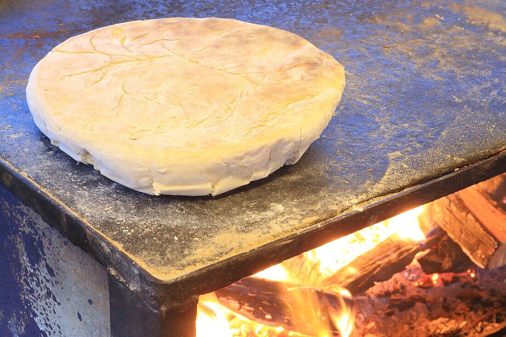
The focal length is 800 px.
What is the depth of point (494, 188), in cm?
92.2
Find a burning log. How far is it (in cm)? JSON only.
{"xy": [284, 305], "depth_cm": 75.0}
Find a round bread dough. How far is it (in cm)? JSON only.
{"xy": [186, 101], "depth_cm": 61.9}
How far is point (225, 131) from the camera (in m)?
0.589
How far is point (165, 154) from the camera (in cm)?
56.3
